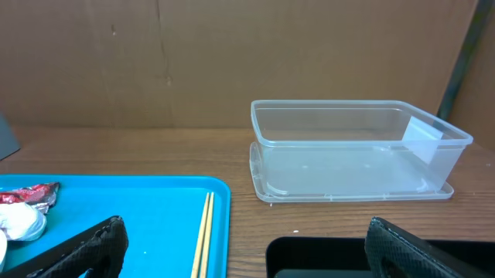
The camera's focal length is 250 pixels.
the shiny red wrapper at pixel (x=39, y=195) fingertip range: 40.2 centimeters
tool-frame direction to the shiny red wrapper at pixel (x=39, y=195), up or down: down
